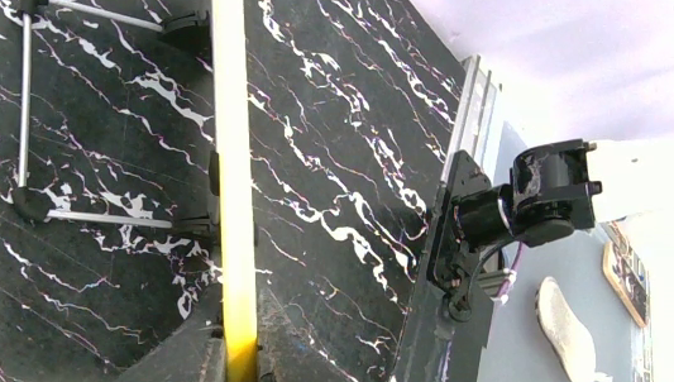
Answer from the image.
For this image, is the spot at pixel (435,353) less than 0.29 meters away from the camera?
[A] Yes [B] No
B
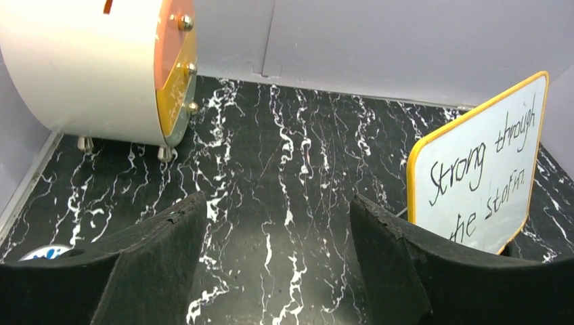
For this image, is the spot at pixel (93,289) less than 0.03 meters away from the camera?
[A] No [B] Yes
A
